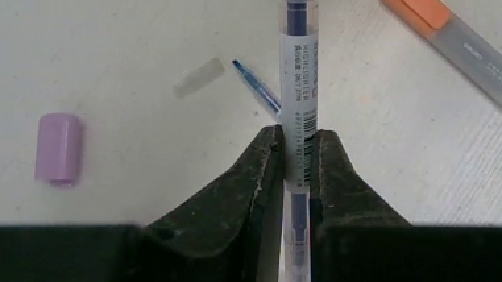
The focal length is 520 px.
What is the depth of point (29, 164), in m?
0.32
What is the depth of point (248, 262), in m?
0.07
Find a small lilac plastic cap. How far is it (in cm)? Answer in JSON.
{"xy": [61, 131], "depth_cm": 31.0}
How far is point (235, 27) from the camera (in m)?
0.34
